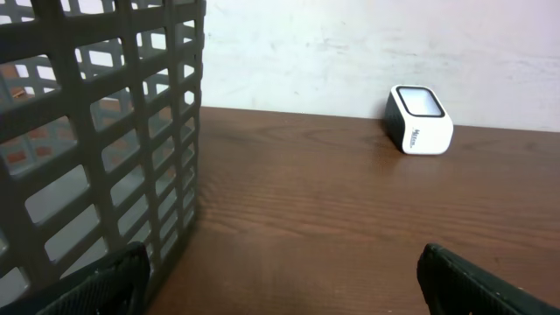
The distance separating the white barcode scanner near (x=418, y=123) from the fingertips is 43.9cm.
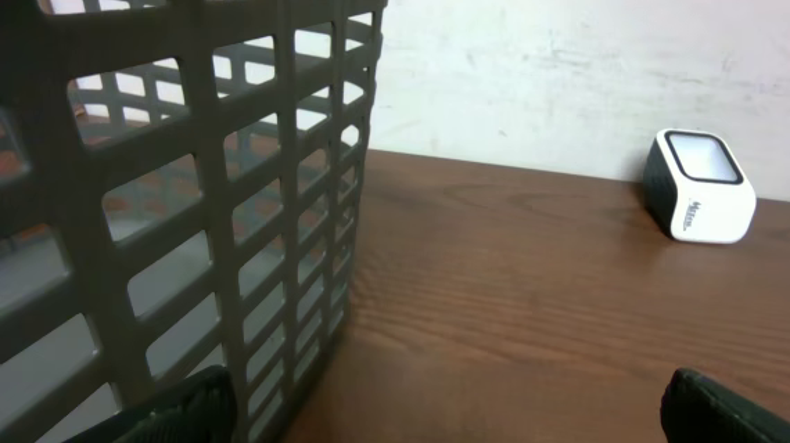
The distance separating the white barcode scanner near (x=700, y=198) from the fingertips is 44.9cm.
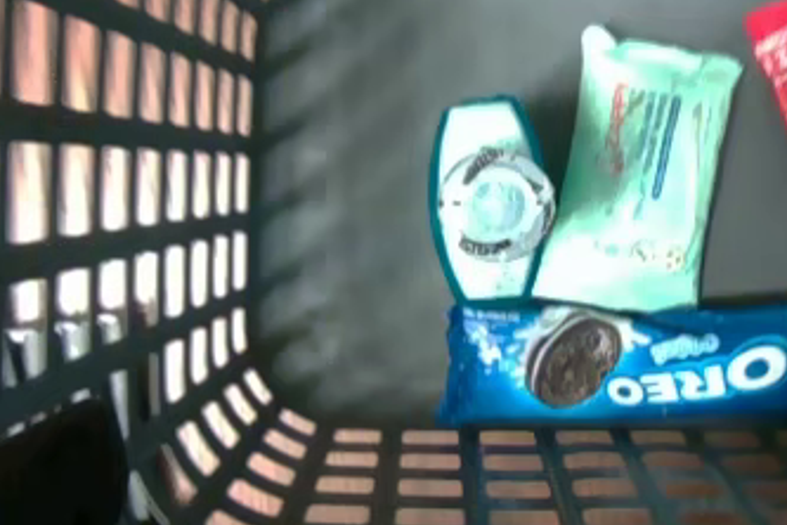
The distance separating the green packet near (x=622, y=258) from the fingertips is 27.9cm.
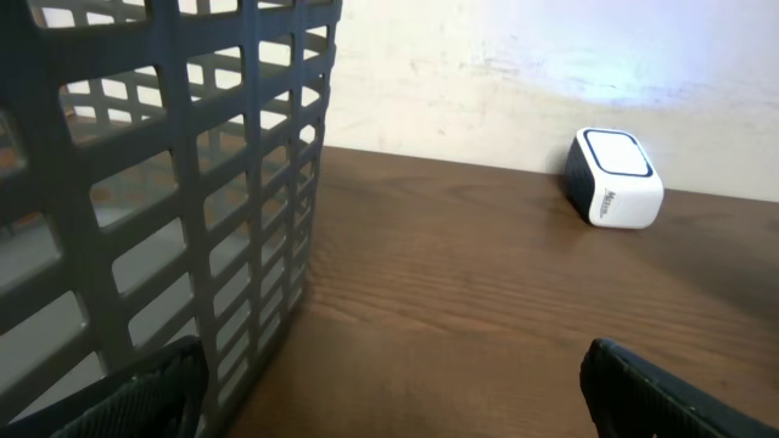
The distance separating the white barcode scanner near (x=612, y=180) from the fingertips is 44.9cm.
